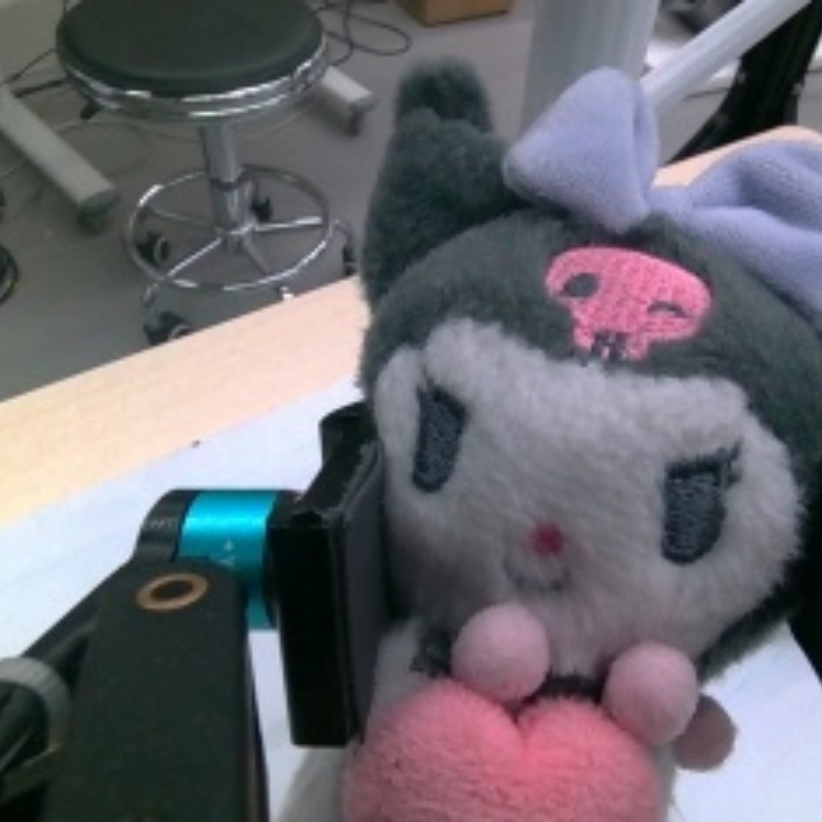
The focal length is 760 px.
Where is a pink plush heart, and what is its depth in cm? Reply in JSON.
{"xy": [463, 771], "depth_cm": 6.9}
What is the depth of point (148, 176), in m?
1.443
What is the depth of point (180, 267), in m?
1.121
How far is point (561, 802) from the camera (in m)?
0.069
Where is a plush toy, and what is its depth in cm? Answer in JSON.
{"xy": [638, 337], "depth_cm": 7.8}
